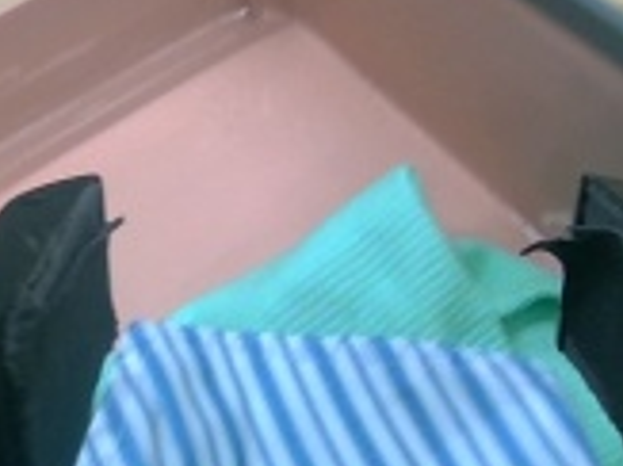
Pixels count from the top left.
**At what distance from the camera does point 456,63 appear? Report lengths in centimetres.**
25.4

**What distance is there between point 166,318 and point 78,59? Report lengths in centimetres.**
11.1

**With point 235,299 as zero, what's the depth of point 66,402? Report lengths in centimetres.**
-14.9

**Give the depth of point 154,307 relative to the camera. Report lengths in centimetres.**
26.7

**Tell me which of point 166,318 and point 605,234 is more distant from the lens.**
point 166,318

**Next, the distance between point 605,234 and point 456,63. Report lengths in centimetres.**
16.4

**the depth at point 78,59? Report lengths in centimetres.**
30.9

